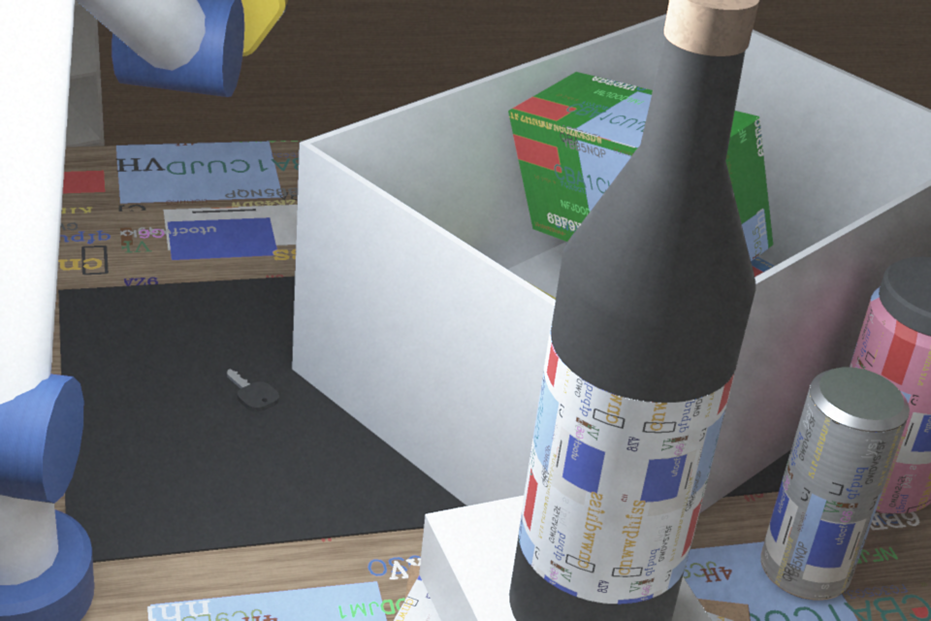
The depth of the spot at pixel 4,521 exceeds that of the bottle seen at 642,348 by 16.9 cm.
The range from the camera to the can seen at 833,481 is 77.4 cm.
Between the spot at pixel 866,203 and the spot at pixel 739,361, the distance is 28.1 cm.
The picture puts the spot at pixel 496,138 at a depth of 98.5 cm.
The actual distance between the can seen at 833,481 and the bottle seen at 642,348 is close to 28.1 cm.
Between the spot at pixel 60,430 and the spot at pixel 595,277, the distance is 29.8 cm.
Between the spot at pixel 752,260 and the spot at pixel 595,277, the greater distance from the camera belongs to the spot at pixel 752,260.
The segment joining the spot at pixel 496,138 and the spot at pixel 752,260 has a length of 19.1 cm.
